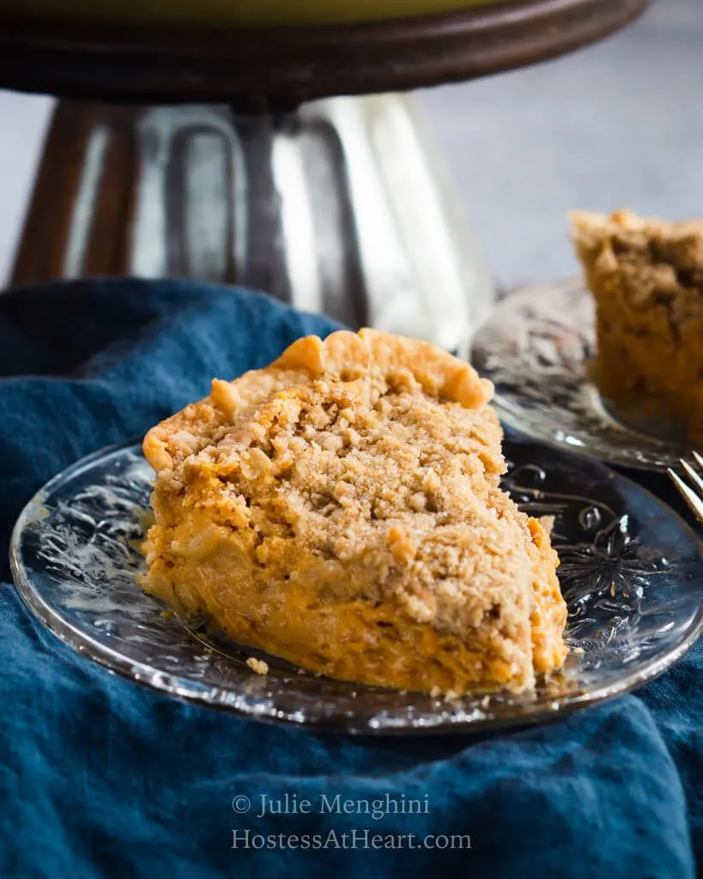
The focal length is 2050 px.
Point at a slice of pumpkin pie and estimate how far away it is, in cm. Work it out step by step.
Location: (354, 519)
Edge pixels: (164, 421), (561, 628)
Apparent size = sqrt((561 - 164)^2 + (628 - 421)^2) = 448 px
True size: about 10.0 cm
Depth = focal length * true size / apparent size = 2050 * 10.0 / 448 = 45.8 cm
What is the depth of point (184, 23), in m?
0.582
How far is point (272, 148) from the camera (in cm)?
67.6
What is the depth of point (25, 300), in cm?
60.9
